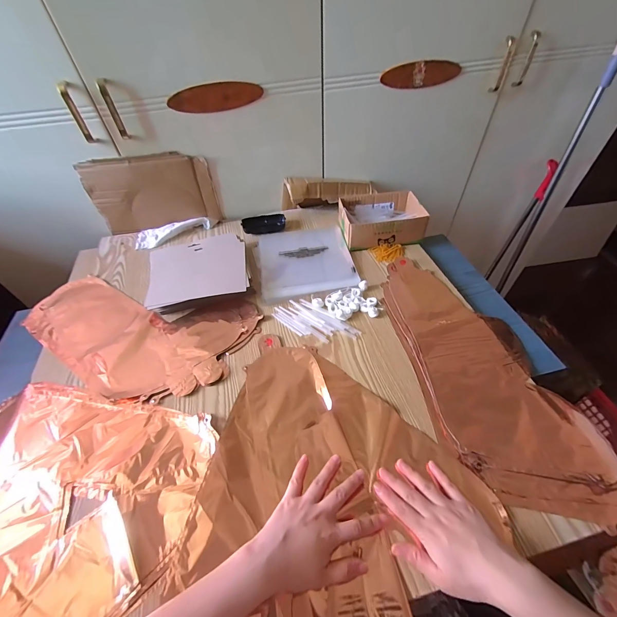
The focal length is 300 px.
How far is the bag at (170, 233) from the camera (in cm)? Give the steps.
Edge pixels: (135, 243), (215, 221)
Physical size ≈ 21.0 cm
Size in pixels = √((215 − 135)² + (243 − 221)²) = 83 px
Depth = focal length × physical size ÷ size in pixels = 300 × 21.0 ÷ 83 = 75.9 cm
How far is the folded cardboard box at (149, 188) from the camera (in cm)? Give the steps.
Edge pixels: (90, 200), (214, 182)
Physical size ≈ 29.8 cm
Size in pixels = √((214 − 90)² + (200 − 182)²) = 125 px
Depth = focal length × physical size ÷ size in pixels = 300 × 29.8 ÷ 125 = 71.5 cm
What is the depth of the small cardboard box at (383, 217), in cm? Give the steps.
Edge pixels: (339, 225), (429, 214)
Physical size ≈ 21.6 cm
Size in pixels = √((429 − 339)² + (225 − 214)²) = 91 px
Depth = focal length × physical size ÷ size in pixels = 300 × 21.6 ÷ 91 = 71.2 cm
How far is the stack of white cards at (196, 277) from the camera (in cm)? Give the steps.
Edge pixels: (149, 282), (245, 260)
Physical size ≈ 20.7 cm
Size in pixels = √((245 − 149)² + (282 − 260)²) = 98 px
Depth = focal length × physical size ÷ size in pixels = 300 × 20.7 ÷ 98 = 63.4 cm
